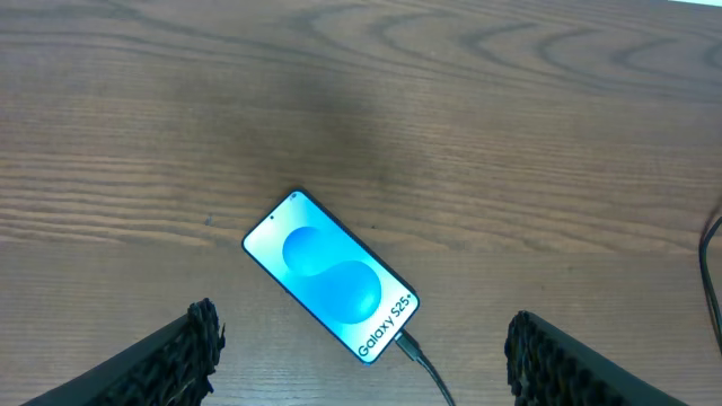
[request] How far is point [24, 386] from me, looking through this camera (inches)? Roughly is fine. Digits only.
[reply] 11
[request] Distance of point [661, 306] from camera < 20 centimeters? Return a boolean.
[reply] False
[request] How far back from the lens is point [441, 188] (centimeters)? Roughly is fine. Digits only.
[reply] 37
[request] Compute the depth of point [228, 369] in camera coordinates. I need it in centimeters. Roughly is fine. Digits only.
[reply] 30
